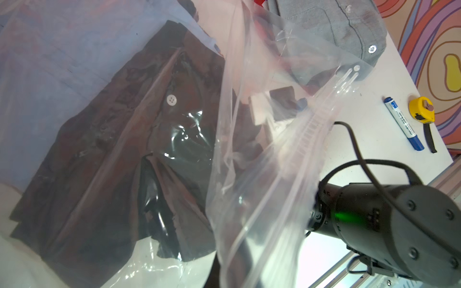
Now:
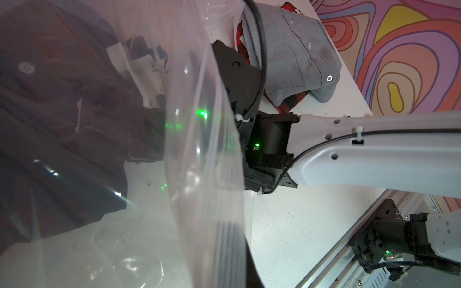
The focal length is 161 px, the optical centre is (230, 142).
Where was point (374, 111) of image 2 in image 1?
[421, 91]
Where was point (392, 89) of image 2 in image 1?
[450, 63]
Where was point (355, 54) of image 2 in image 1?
[404, 20]
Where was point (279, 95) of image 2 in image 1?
[306, 70]
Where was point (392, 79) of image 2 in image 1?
[452, 50]
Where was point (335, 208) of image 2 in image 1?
hidden
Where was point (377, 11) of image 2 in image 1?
out of view
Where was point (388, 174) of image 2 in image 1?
moved
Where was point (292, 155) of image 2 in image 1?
moved
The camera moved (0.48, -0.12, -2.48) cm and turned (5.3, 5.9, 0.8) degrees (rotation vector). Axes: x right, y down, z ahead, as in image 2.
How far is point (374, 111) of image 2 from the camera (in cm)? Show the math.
Match in image 1: (421, 91)
Lens distortion: small
Corrected for the turn = (421, 91) rotated by (-5.3, -5.9, -0.8) degrees = (381, 109)
Disparity in x = 381 − 374 = 7 px, too small to triangulate
Depth ≈ 58.0 cm
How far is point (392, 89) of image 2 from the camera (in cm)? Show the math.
Match in image 1: (450, 63)
Lens distortion: small, but non-square pixels can throw off triangulation
Depth ≈ 52.5 cm
